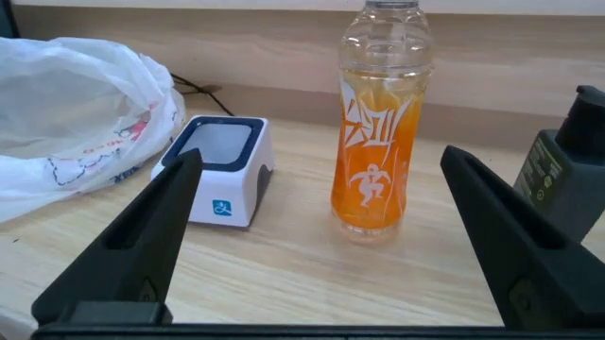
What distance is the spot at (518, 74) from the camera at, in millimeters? 475 millimeters
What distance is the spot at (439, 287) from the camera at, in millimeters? 253 millimeters
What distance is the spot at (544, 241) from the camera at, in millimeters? 85 millimeters
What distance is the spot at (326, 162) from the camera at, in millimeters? 406 millimeters
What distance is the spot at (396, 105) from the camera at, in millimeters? 215 millimeters
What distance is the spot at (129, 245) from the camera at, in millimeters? 85 millimeters
